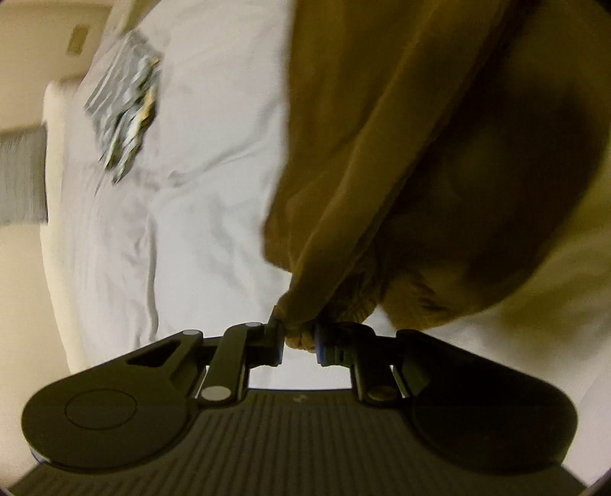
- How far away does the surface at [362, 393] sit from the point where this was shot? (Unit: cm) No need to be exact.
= 6
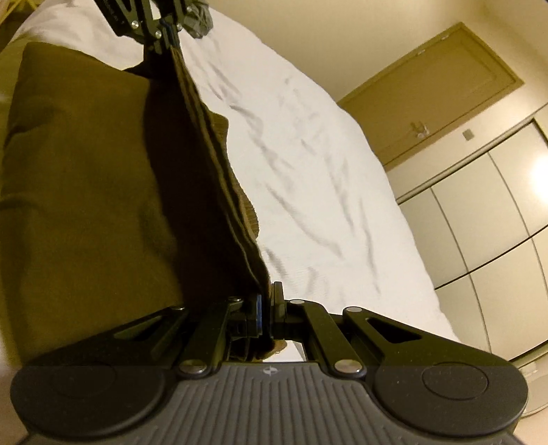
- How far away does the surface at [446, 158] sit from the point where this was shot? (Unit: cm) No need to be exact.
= 172
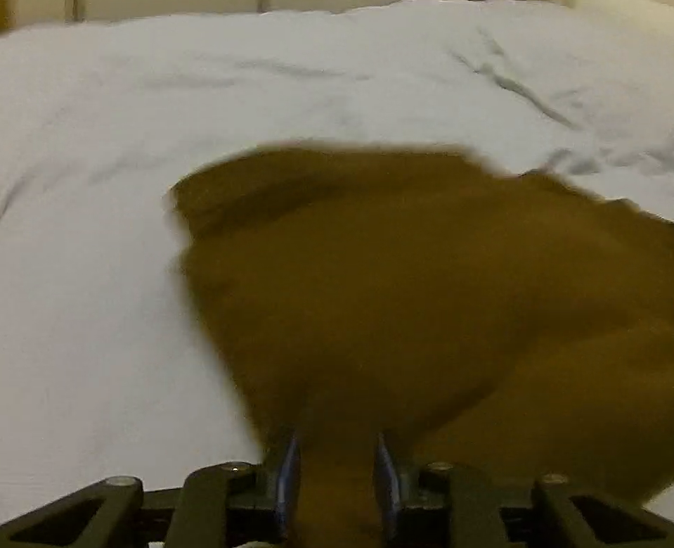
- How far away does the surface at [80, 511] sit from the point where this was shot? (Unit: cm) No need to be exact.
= 8
